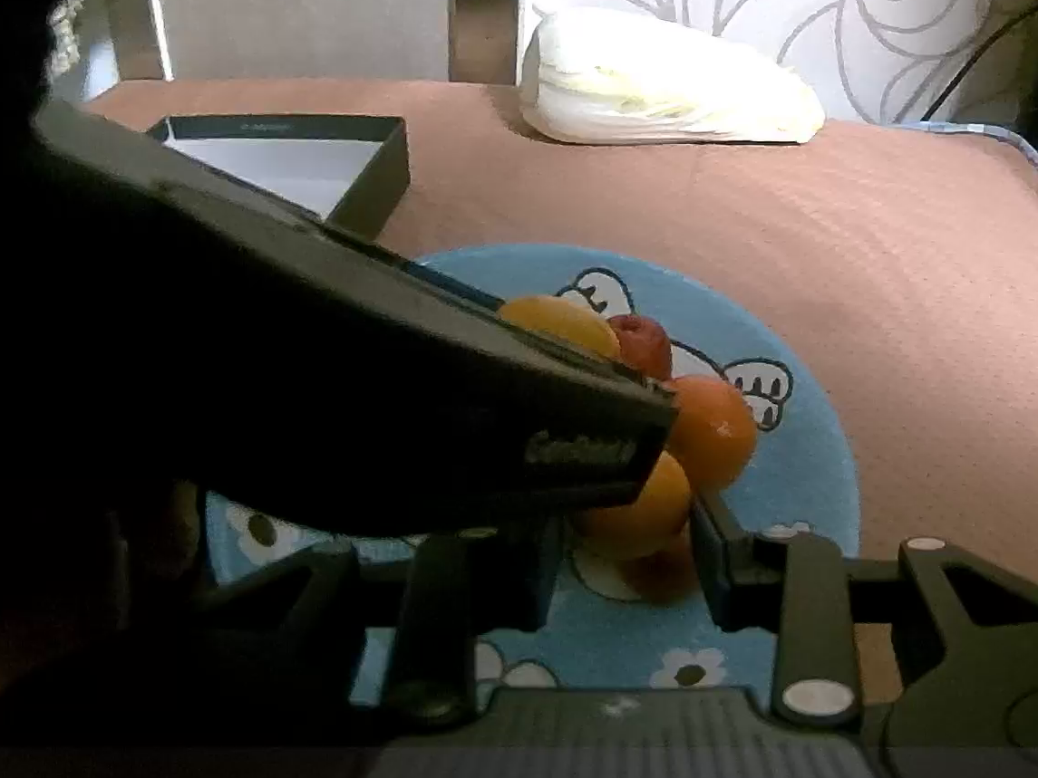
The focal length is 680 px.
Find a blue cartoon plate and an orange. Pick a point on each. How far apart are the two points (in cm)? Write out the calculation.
Blue cartoon plate: at (604, 636), depth ≈ 18.3 cm
Orange: at (619, 533), depth ≈ 13.2 cm
Gap in the image plane ≈ 4.8 cm
Depth gap = 18.3 − 13.2 = 5.1 cm
Total distance = √(gap in the image plane² + depth gap²) = √(4.8² + 5.1²) = 7.0 cm
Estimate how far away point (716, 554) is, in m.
0.11
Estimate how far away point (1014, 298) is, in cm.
34.4
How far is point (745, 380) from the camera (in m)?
0.25
